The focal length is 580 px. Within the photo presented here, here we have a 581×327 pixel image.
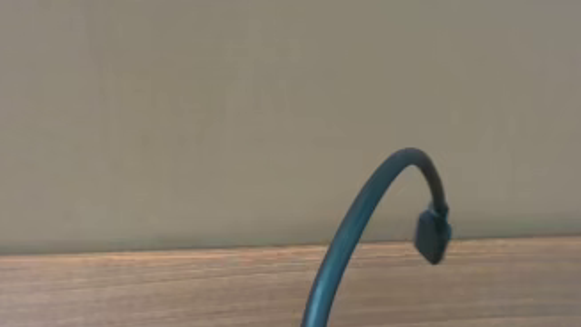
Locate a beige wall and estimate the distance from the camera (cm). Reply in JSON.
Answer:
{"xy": [306, 29], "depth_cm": 43.4}

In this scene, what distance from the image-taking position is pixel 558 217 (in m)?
0.610

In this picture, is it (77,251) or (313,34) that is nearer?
(313,34)

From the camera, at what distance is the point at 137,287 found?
51.8cm

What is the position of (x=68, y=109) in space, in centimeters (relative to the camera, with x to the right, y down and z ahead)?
(-17.3, -4.2, 45.7)

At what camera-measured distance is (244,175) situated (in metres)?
0.521

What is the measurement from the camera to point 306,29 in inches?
17.08

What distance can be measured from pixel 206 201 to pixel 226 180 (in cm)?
3.1

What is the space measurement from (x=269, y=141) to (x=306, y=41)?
99 millimetres

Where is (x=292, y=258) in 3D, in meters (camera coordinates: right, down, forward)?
(0.002, 0.092, 0.556)

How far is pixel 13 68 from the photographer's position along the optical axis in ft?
1.408

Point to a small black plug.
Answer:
[432, 231]

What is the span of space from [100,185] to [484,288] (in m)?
0.369

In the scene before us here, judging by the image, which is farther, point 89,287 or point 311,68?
point 89,287

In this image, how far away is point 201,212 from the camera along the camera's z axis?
0.546 meters

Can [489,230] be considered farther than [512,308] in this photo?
Yes

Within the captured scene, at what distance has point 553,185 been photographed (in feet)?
1.886

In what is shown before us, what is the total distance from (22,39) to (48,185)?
5.50 inches

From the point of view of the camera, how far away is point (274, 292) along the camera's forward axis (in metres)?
0.524
